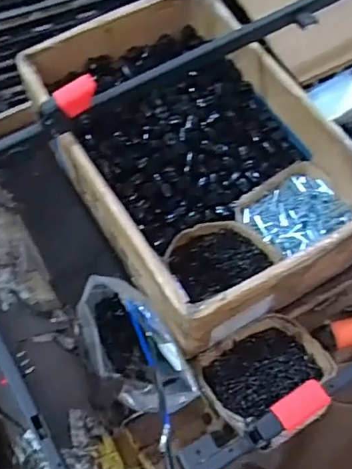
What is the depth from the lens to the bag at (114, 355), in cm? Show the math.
Edge pixels: (86, 281), (178, 410)
Physical size across the view ≈ 22.4 cm
Apparent size = √((178 − 86)² + (410 − 281)²) = 158 px
Focal length ≈ 530 px
Distance = focal length × physical size ÷ apparent size = 530 × 22.4 ÷ 158 = 75.1 cm
